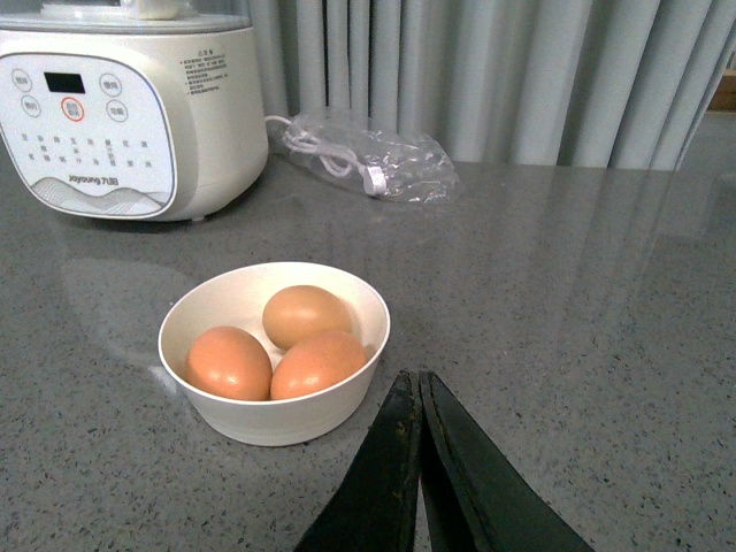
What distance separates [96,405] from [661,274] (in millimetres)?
429

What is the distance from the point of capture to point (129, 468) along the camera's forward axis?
21.8 cm

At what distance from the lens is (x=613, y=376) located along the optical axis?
0.915 feet

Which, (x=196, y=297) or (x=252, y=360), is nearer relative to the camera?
(x=252, y=360)

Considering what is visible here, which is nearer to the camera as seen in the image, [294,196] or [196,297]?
[196,297]

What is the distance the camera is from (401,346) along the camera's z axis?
29.9 cm

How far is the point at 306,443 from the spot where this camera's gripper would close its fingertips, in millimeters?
151

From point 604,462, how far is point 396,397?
19.1cm

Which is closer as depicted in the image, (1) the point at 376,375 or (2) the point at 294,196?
(1) the point at 376,375

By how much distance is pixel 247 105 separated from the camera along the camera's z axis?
1.464 feet

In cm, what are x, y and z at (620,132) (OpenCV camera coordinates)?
(35.0, -20.7, 63.1)

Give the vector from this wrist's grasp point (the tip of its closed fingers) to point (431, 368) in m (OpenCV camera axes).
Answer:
(0.031, 0.031, 0.182)

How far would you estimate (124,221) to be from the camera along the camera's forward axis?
0.447m

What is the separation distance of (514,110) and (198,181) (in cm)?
44.9

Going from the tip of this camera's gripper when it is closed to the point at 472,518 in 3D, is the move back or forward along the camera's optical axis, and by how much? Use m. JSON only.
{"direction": "back", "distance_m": 0.039}

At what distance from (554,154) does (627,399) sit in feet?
1.533

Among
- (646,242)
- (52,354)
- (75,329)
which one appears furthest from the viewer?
(646,242)

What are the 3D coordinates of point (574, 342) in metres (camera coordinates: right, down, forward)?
(0.138, 0.041, 0.307)

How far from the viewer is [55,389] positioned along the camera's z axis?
10.23 inches

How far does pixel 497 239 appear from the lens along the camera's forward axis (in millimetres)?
435

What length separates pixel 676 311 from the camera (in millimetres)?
340

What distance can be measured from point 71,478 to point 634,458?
0.274 m

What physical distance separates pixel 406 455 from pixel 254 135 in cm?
45.3

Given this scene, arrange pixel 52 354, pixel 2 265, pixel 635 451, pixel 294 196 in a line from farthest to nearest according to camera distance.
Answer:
pixel 294 196
pixel 2 265
pixel 52 354
pixel 635 451

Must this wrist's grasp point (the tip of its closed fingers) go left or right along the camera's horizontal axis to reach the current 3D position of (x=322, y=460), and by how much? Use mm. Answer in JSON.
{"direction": "left", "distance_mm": 31}

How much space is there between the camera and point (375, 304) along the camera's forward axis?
10.22 inches

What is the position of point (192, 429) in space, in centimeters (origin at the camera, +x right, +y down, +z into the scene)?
(-9.2, 7.8, 23.8)
